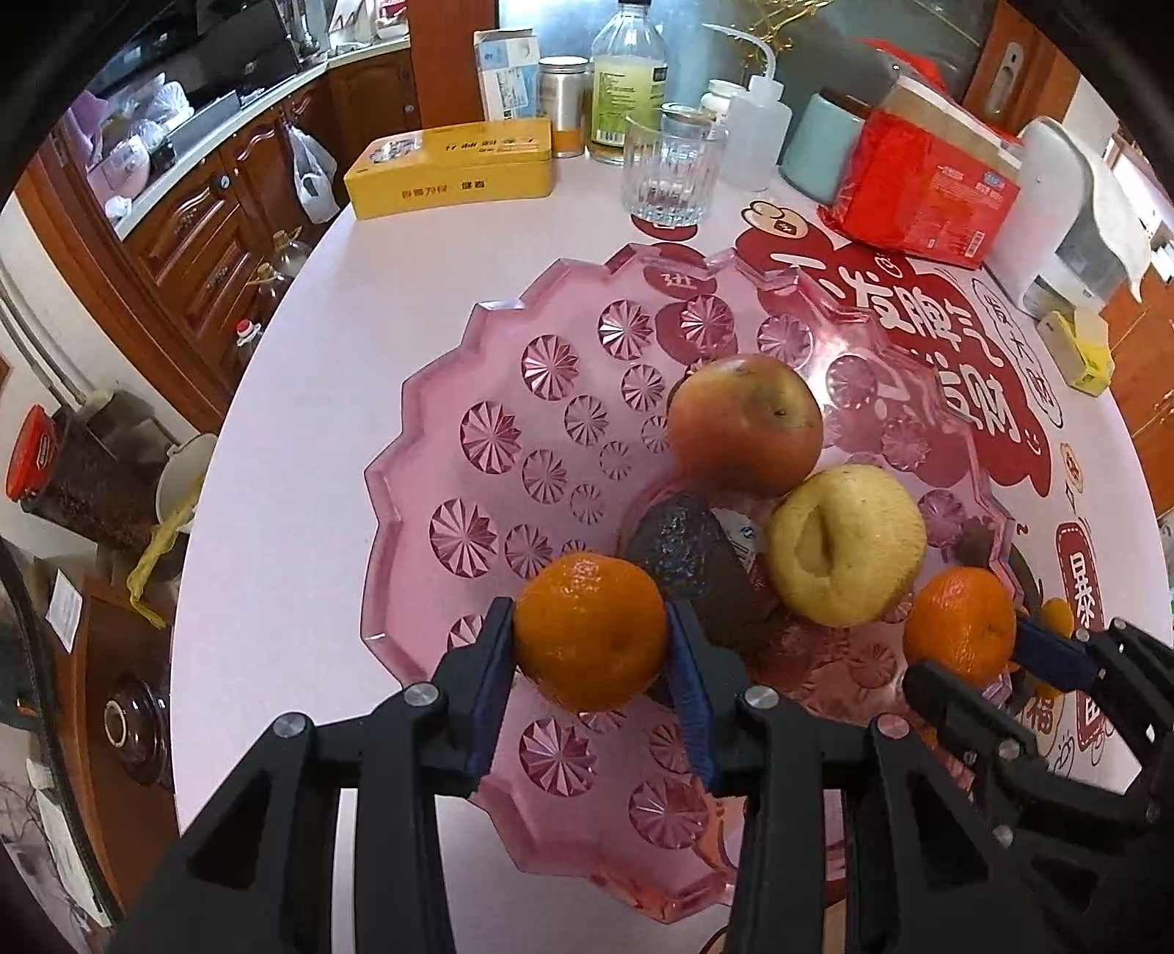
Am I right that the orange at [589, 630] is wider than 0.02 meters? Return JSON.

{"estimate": true}

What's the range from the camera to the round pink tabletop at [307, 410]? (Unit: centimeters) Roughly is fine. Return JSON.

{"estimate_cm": 23}

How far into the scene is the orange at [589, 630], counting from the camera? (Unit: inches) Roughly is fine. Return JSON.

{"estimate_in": 4}

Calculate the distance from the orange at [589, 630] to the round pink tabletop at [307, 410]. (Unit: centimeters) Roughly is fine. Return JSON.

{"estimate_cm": 23}

